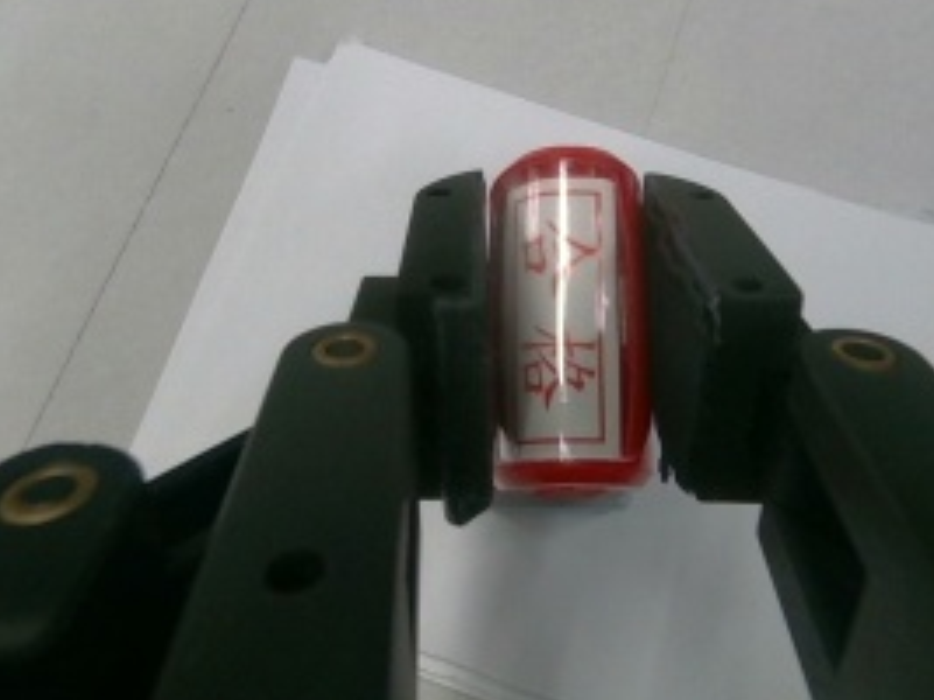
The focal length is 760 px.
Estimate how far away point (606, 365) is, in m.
0.101
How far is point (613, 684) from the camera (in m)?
0.127
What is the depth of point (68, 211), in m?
0.152
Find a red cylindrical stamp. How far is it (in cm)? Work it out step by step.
Pixel: (568, 243)
Endpoints: (566, 148), (573, 487)
Span in the image = sqrt((573 - 566)**2 + (487 - 148)**2) = 339 px
Real span ~ 4.7 cm
Depth = focal length * real span / span in the image = 760 * 4.7 / 339 = 10.5 cm
